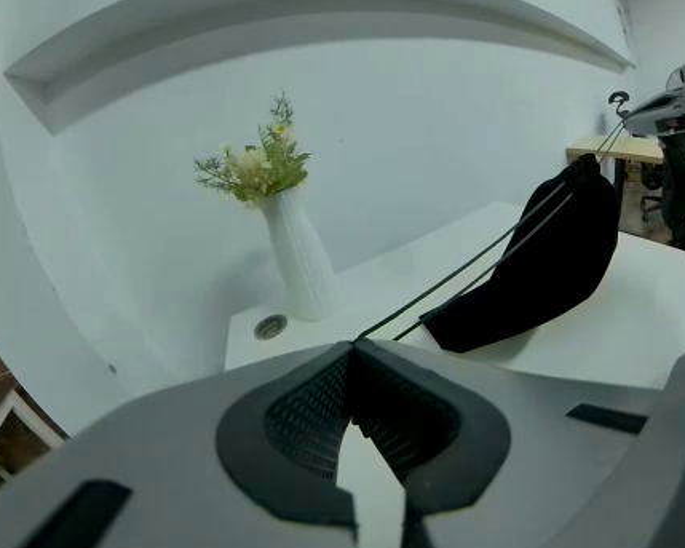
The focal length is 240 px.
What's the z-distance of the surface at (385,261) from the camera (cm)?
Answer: 55.6 cm.
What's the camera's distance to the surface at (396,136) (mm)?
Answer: 650 mm.
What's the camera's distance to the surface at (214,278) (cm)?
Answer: 64.0 cm.
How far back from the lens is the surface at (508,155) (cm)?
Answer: 85.5 cm.
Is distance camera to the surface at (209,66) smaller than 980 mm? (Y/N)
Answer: Y.
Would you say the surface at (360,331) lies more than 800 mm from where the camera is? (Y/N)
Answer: N.
